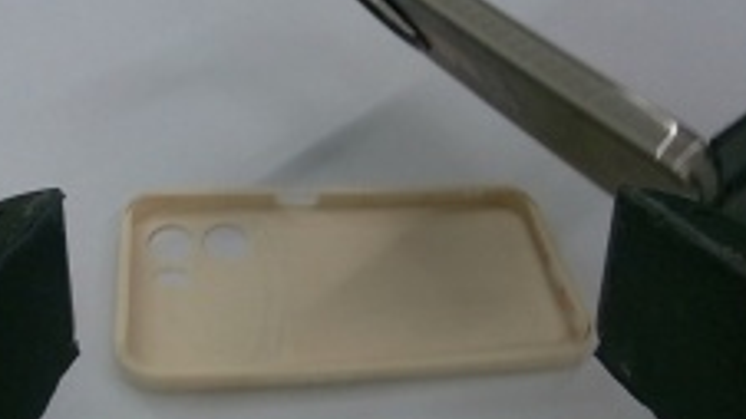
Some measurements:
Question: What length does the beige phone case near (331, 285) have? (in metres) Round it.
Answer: 0.17 m

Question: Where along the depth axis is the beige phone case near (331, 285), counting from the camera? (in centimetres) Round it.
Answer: 27 cm

